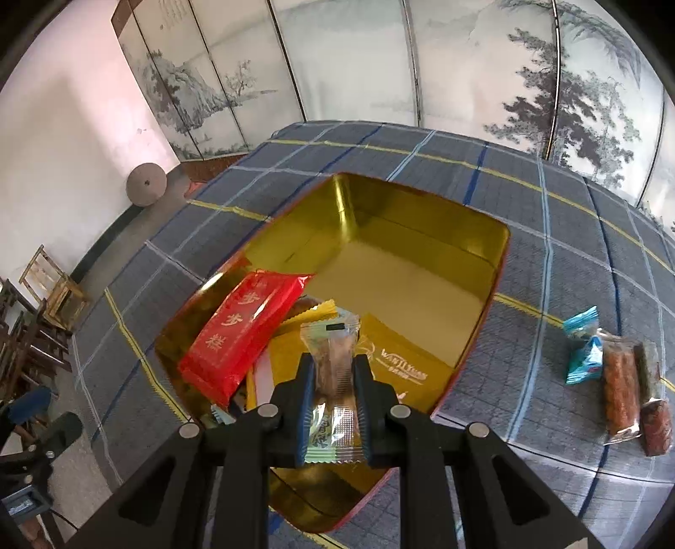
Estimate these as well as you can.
snack bar in frame ... 1
pixel of the tin ... [422, 237]
measured depth of the red packet at pixel [240, 338] ... 15 cm
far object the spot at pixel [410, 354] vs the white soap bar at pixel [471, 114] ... not in the image
depth at the spot at pixel [279, 107] ... 97 cm
